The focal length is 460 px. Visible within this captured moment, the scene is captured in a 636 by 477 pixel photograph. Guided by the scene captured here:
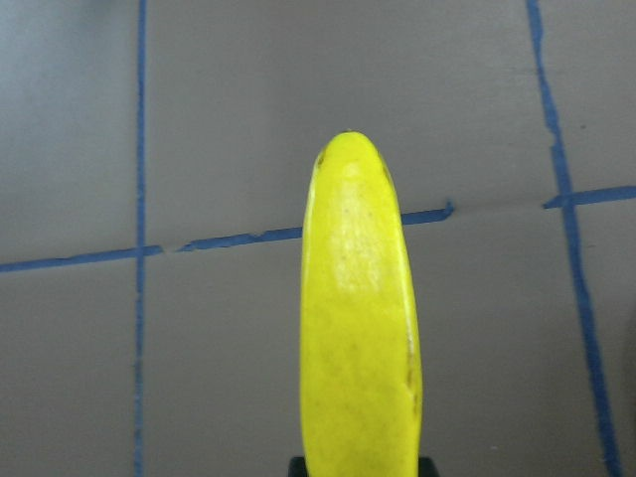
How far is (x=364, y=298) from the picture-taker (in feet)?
0.42

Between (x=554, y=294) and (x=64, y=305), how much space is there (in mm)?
474

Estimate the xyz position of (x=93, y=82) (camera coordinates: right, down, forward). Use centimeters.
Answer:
(-26.2, -17.9, 53.3)

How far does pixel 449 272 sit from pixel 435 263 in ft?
0.04

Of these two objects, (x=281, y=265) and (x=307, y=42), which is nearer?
(x=281, y=265)

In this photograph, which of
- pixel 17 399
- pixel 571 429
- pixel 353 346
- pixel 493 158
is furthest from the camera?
pixel 17 399

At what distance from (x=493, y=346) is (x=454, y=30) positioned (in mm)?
276

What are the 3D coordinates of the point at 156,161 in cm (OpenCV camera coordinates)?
(-17.2, -8.0, 48.6)

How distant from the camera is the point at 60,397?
0.47 metres

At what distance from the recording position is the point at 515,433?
1.121ft

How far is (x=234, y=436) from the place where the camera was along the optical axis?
1.337 feet

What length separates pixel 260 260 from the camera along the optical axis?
429 mm

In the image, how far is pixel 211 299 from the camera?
1.438 feet

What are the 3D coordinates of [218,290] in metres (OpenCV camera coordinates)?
(-0.096, 0.051, 0.437)

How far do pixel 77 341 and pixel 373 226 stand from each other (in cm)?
44.6

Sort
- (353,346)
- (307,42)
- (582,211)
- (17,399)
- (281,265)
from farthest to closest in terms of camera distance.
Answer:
(17,399) → (307,42) → (281,265) → (582,211) → (353,346)

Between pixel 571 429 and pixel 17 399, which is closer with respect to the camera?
pixel 571 429

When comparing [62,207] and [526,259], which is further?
[62,207]

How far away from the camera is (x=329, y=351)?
0.13 m

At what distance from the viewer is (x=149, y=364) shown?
0.45 m

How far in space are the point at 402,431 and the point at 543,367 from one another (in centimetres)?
26.9

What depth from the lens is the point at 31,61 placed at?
572 mm

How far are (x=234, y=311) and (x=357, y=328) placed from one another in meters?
0.32
